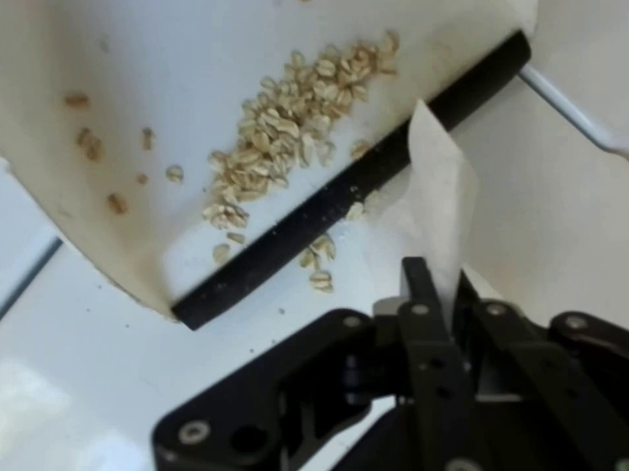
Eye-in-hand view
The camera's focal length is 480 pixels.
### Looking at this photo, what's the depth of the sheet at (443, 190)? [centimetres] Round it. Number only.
16

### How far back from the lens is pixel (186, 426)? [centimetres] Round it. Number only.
9

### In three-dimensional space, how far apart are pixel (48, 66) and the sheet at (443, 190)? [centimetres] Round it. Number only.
16

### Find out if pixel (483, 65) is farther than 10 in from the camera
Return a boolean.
false

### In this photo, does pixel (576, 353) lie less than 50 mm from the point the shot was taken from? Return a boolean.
false

